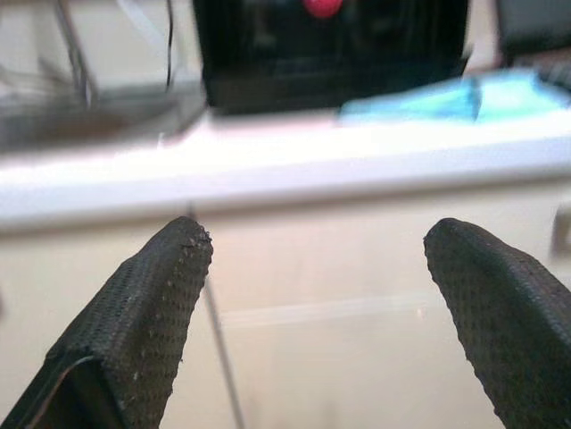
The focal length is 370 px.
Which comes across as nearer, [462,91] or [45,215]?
[45,215]

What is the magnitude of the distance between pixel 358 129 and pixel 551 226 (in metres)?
0.207

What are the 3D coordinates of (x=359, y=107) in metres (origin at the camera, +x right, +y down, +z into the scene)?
(0.080, -0.121, 0.392)

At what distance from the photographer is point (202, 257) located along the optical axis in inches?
3.78

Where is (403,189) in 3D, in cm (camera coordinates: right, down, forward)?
(10.1, -2.5, 31.1)

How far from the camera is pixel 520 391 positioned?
0.066m

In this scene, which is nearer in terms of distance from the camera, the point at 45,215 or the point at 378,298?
the point at 45,215

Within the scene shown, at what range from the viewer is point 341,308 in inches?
14.65

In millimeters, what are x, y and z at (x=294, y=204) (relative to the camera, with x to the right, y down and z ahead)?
(6, -12, 316)

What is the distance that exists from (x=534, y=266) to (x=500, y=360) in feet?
0.065

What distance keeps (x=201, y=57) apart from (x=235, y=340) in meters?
0.321

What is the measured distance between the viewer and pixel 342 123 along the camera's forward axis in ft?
1.249

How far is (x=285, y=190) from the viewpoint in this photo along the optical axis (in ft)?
1.016

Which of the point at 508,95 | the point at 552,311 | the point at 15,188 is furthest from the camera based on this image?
the point at 508,95

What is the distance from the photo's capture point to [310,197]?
312 millimetres

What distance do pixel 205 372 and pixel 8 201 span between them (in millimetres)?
258

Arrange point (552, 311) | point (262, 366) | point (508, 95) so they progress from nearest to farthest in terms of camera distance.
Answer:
point (552, 311)
point (508, 95)
point (262, 366)

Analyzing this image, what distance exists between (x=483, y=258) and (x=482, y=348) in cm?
1.9

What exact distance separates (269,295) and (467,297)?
293 mm

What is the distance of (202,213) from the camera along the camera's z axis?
31.8 cm

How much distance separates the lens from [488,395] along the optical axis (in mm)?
75

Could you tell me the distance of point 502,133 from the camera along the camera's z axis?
308 mm

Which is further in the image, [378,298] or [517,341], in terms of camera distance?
[378,298]
